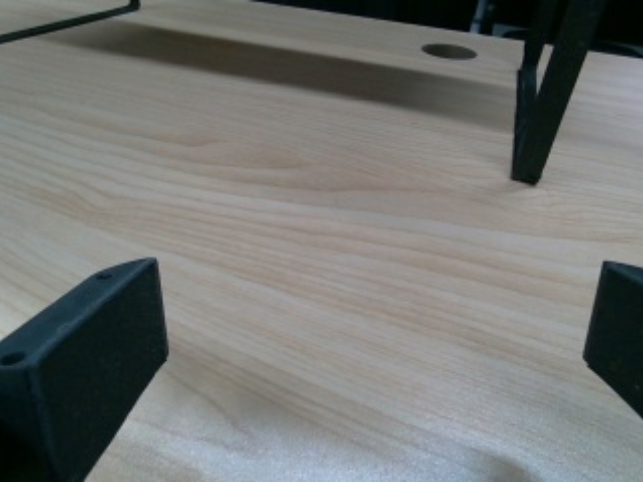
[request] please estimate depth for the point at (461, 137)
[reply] I'd estimate 21.9 cm.
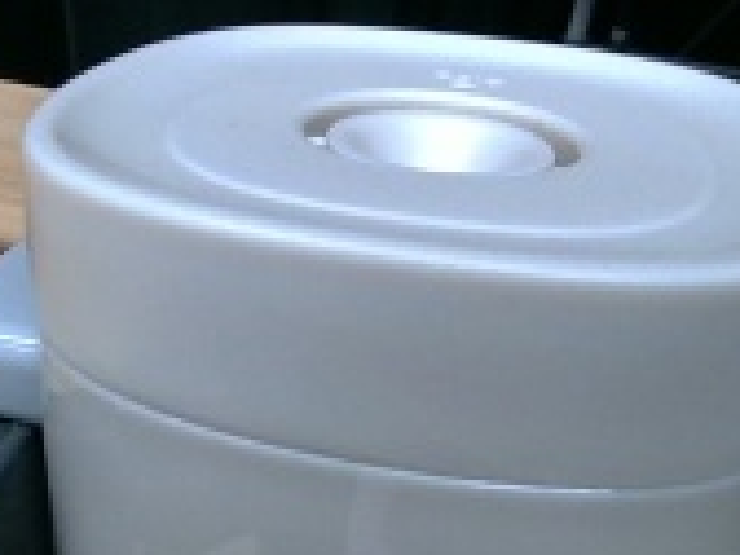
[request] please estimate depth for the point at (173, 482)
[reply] I'd estimate 6.6 cm.
